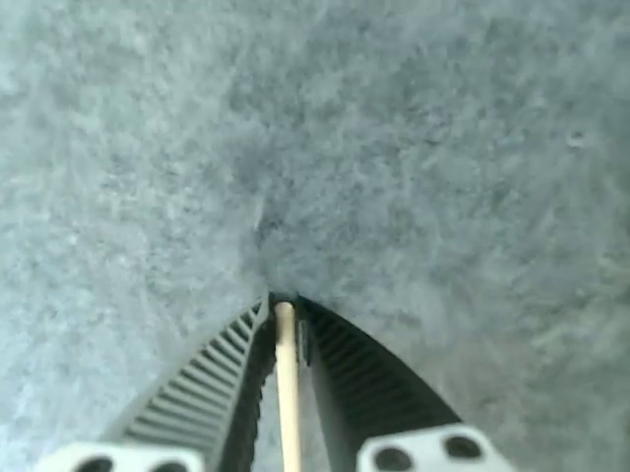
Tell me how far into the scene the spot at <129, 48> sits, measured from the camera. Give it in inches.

About 3.6 inches.

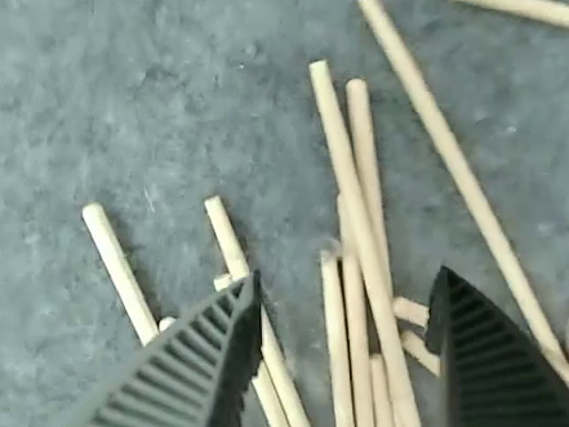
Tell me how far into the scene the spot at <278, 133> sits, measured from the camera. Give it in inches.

About 6.6 inches.

